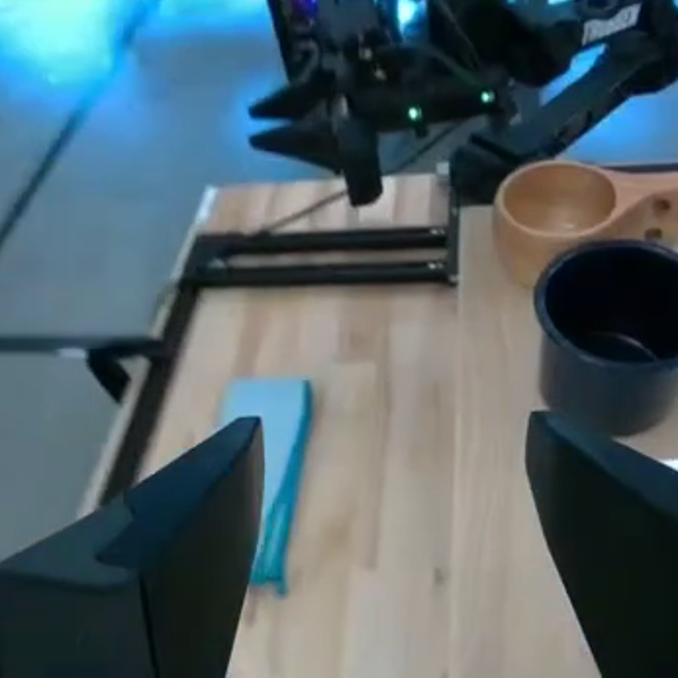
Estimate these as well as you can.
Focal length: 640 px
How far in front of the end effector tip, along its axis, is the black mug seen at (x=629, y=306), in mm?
The black mug seen at (x=629, y=306): 296 mm.
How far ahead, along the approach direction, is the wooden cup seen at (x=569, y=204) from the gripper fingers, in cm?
Still 40.4 cm.
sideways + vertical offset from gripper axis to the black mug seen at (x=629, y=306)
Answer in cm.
Shift 18.1 cm right and 6.9 cm down.
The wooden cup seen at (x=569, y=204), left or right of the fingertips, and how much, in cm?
It's 17.3 cm right.
